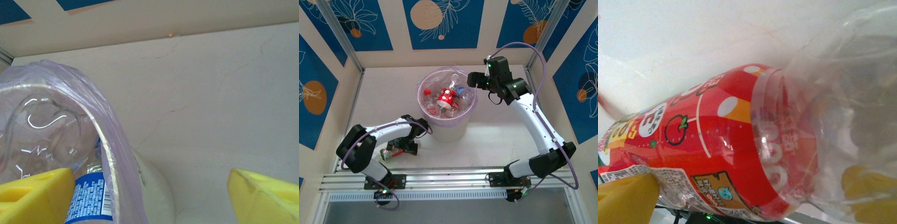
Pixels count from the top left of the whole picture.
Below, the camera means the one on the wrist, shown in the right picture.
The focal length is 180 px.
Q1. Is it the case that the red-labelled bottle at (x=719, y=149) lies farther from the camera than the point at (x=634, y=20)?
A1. no

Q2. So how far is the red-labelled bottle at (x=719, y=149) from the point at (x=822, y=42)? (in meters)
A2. The distance is about 0.061 m.

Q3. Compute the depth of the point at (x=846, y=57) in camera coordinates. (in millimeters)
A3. About 77 mm.

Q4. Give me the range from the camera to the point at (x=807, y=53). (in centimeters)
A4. Roughly 8.2 cm from the viewpoint.

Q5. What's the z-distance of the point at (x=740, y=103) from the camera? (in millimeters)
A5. Maybe 65 mm.

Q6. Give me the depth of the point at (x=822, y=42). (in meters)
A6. Roughly 0.077 m from the viewpoint.

